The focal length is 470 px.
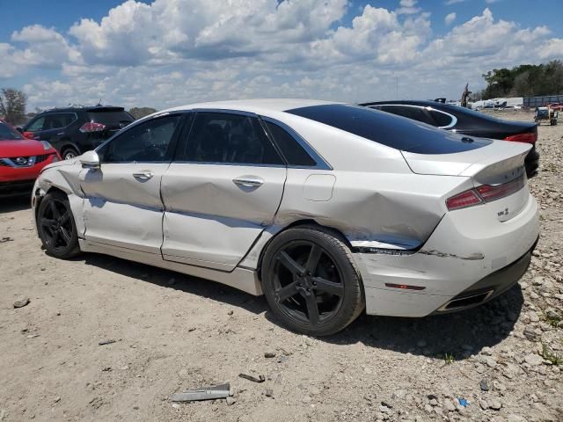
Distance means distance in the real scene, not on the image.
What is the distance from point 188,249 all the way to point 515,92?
81.7 metres

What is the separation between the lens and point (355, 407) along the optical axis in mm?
2535

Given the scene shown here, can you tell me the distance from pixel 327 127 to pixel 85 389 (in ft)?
7.36

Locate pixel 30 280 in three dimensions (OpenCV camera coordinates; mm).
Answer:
(-2409, 671, 4484)

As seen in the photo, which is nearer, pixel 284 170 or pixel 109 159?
pixel 284 170

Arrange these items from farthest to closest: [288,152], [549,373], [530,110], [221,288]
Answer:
[530,110]
[221,288]
[288,152]
[549,373]

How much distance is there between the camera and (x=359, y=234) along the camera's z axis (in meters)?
2.93

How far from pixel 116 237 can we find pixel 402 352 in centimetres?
273

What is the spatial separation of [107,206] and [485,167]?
329cm

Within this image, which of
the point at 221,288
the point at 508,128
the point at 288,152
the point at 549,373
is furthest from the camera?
the point at 508,128

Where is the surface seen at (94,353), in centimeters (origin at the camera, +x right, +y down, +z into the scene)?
(-127, 97, 317)

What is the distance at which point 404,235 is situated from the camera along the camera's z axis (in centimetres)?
278

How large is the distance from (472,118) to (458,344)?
411 cm

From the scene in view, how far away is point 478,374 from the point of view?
275cm

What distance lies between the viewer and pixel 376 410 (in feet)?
8.22

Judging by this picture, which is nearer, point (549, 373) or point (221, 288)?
point (549, 373)

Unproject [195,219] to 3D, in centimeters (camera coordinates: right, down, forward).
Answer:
(-68, 7, 373)

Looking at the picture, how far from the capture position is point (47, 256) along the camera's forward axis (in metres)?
5.16

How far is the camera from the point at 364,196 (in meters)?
2.85

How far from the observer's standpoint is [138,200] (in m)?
4.15

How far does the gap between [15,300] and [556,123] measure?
30.3 meters

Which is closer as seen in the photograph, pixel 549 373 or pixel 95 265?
pixel 549 373

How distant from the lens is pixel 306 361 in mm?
2967
